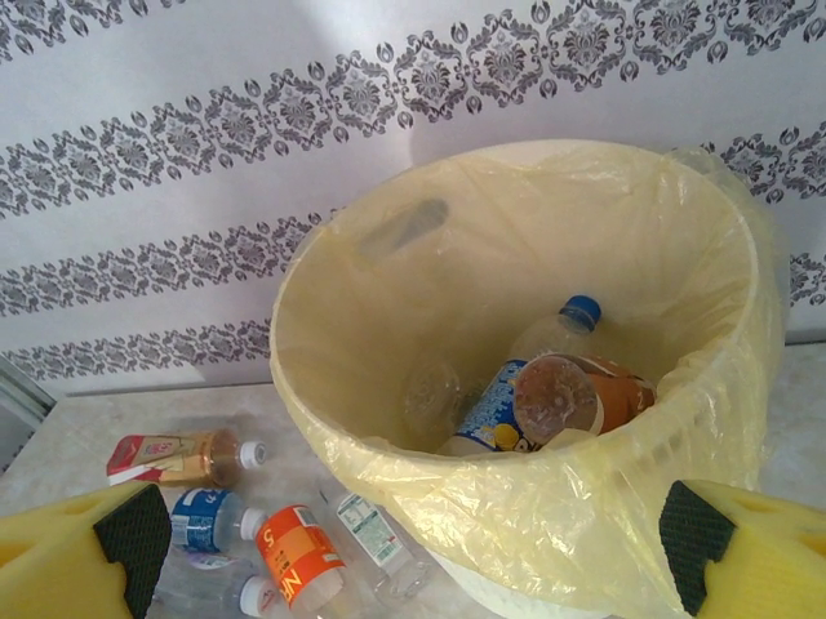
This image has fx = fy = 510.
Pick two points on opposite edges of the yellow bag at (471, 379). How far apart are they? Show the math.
Real size ≈ 23.3 cm
Edges: (274, 379), (772, 379)
Size in pixels = 772 - 274 = 498 px
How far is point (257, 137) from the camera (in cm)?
46.0
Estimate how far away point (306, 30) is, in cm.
39.1
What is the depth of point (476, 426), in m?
0.351
